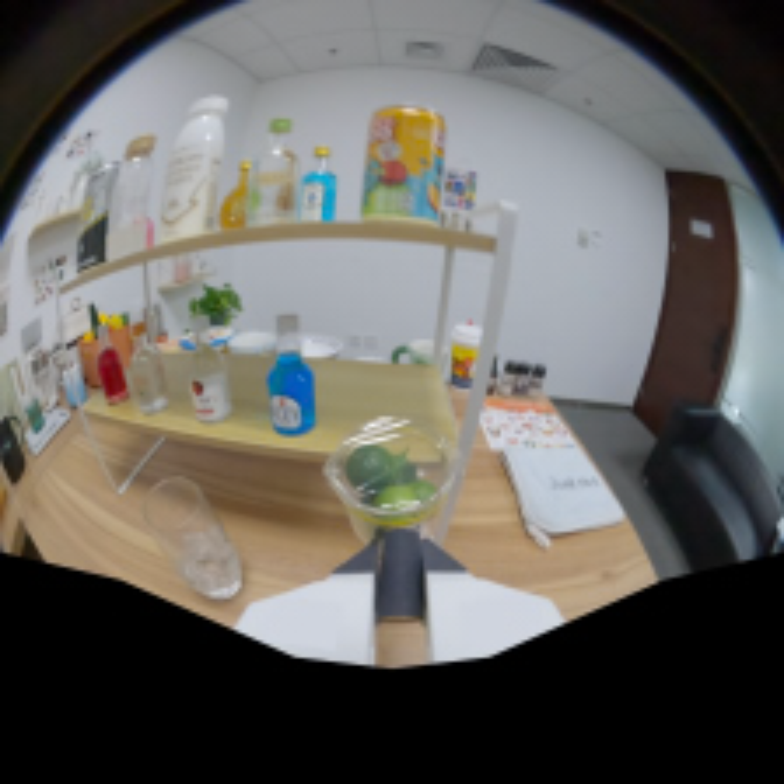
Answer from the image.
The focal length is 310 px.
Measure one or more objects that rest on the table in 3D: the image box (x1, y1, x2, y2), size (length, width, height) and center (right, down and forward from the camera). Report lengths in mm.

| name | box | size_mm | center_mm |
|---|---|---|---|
| clear drinking glass | [144, 476, 242, 598] | [67, 65, 135] | [-181, 150, 214] |

